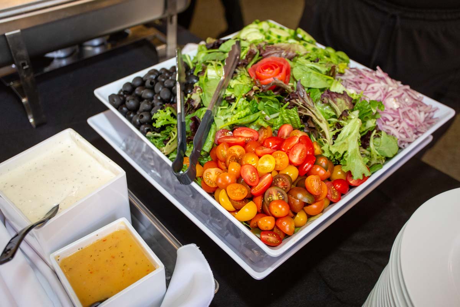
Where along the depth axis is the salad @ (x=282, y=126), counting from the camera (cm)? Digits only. 72.5
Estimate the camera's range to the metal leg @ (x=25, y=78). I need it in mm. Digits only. 825
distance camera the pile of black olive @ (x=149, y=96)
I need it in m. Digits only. 0.781
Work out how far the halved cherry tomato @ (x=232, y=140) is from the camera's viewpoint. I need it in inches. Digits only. 27.6
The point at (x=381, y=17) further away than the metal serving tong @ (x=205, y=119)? Yes.
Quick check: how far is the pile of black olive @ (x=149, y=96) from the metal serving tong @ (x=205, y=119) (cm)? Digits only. 12.6
